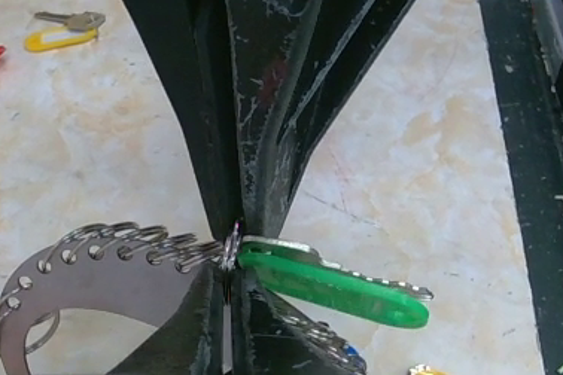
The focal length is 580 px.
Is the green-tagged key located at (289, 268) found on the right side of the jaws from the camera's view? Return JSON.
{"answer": true}
